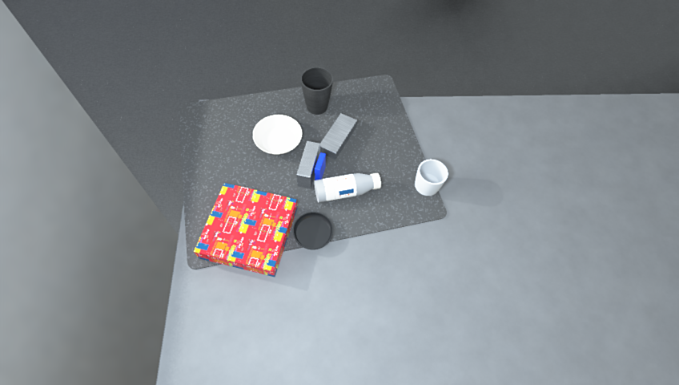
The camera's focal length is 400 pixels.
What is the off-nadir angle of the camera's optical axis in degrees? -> 30
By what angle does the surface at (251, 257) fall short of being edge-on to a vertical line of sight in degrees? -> 90
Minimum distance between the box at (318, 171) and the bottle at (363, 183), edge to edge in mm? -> 6
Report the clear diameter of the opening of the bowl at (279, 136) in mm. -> 97
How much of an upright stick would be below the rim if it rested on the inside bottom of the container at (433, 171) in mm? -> 43
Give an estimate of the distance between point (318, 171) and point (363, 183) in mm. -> 89
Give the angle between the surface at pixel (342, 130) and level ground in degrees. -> 0
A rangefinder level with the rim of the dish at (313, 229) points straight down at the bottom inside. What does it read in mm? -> 11
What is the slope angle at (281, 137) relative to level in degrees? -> 0
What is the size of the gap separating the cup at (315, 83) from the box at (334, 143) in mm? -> 37
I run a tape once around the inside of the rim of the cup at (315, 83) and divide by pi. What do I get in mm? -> 62
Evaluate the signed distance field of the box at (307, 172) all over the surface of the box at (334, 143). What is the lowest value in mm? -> 6
